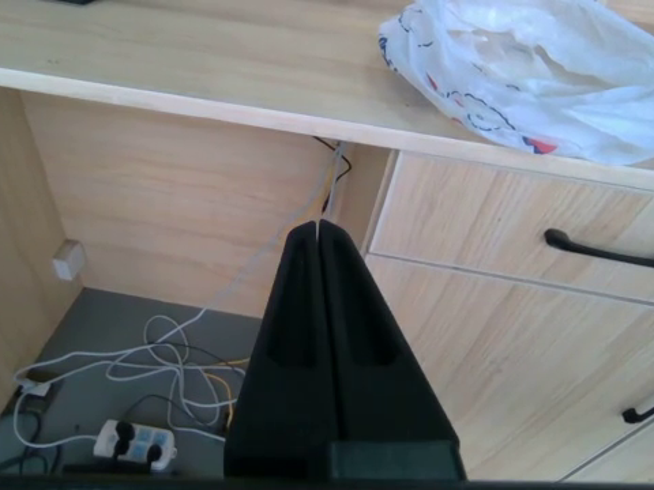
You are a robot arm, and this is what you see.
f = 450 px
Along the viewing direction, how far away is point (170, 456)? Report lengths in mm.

I'd say 1013 mm.

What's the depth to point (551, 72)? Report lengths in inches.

It's 20.6 in away.

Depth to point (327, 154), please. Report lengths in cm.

Depth: 94.5 cm.

